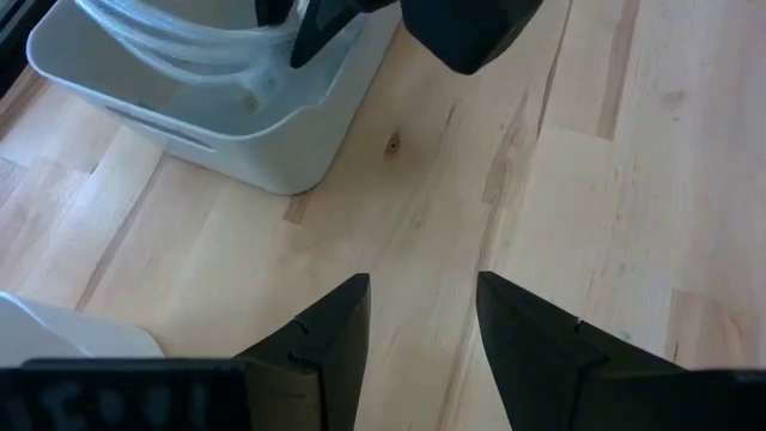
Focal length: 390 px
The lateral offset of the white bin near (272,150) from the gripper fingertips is 6.2 centimeters left.
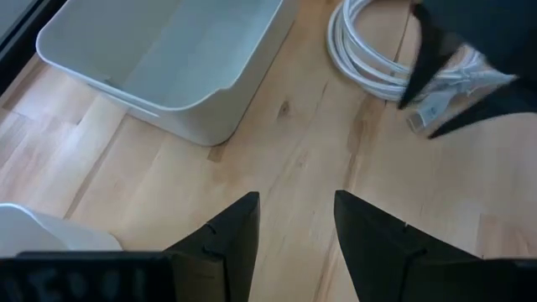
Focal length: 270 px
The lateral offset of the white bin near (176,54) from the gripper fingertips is 10.6 centimeters left.
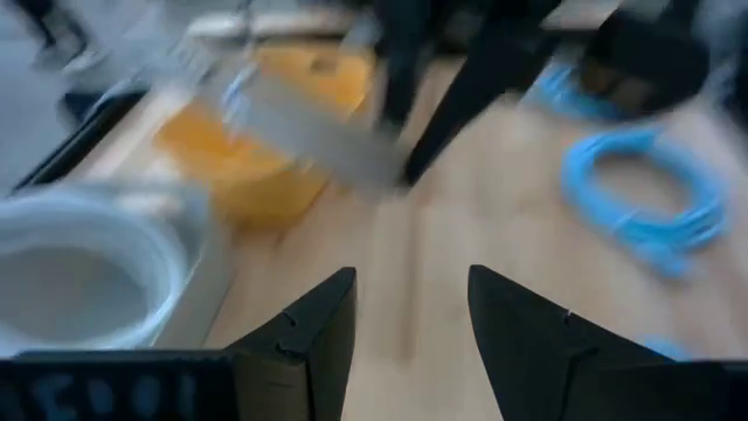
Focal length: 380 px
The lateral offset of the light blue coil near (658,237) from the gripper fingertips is 22.8 centimeters right.
